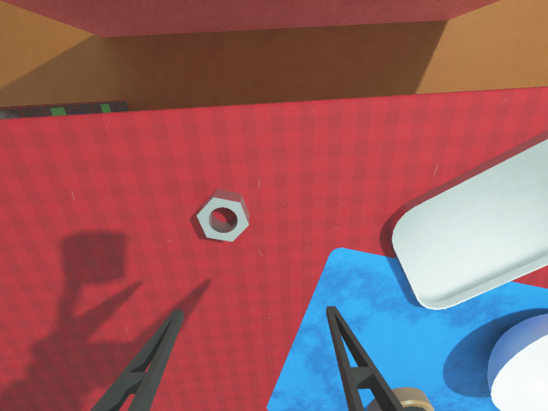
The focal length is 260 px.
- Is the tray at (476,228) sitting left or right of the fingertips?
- right
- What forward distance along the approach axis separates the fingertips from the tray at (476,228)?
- 14.2 cm from the fingertips.
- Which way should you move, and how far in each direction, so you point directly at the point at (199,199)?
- Jog 5.8 cm to the left and 0.2 cm up.
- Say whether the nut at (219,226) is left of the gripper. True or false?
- true
